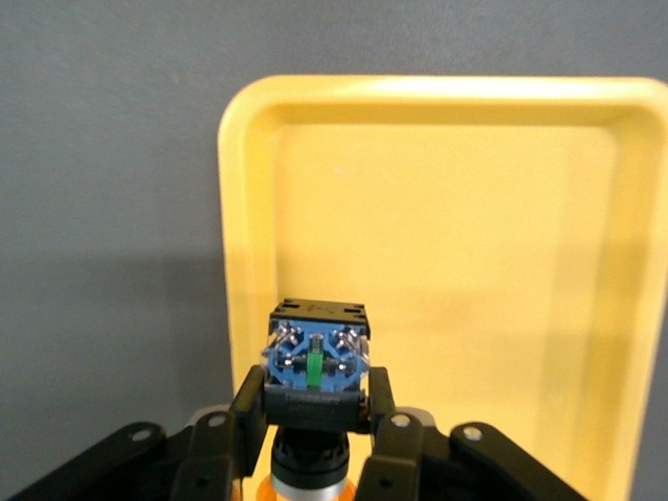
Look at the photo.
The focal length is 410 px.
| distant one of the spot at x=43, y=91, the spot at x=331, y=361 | spot at x=43, y=91 |
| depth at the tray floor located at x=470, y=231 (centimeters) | 26.4 |
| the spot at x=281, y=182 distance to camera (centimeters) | 25.7 |
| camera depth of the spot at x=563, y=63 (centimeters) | 24.3 |
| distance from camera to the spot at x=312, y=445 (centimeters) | 14.1 |
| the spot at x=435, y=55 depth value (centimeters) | 24.3 |
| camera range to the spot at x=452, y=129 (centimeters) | 25.0 |
